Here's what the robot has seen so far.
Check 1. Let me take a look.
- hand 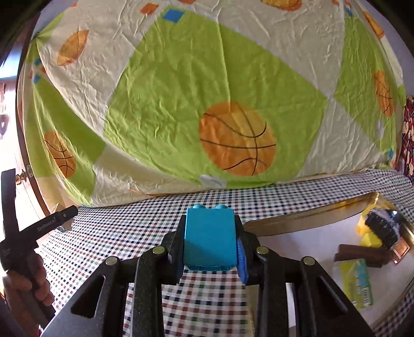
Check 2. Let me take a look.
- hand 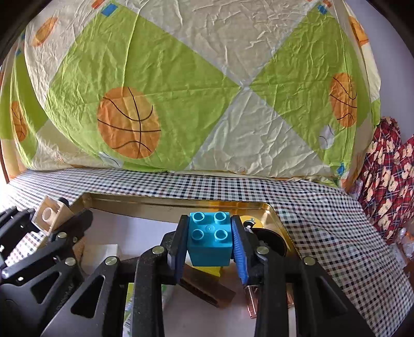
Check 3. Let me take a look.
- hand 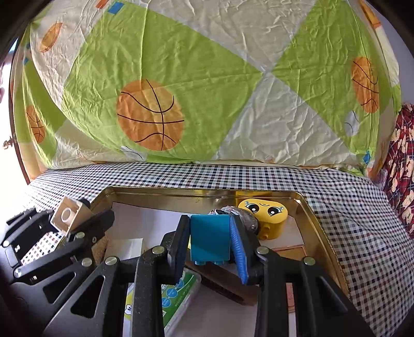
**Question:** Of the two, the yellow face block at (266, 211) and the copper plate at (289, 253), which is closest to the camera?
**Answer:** The copper plate

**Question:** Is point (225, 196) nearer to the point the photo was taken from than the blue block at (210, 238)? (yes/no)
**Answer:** No

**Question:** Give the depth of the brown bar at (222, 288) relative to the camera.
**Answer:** ~0.119 m

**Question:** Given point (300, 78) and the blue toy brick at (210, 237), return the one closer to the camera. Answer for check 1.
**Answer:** The blue toy brick at (210, 237)

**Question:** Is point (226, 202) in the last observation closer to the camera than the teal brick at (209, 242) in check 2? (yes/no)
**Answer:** No

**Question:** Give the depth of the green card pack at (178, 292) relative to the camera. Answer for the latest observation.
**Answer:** ~0.106 m

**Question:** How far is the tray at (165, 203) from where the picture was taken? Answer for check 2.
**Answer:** ~0.209 m

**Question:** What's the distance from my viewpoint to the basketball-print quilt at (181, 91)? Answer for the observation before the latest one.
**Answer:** ~0.273 m

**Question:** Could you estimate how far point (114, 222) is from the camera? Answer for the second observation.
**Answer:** ~0.205 m

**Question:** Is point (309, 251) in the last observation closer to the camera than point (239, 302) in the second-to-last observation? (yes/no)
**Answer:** No

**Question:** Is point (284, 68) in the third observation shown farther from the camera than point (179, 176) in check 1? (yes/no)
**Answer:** No

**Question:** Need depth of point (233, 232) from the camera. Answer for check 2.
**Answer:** ~0.102 m

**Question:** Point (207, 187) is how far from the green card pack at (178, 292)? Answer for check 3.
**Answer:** ~0.206 m

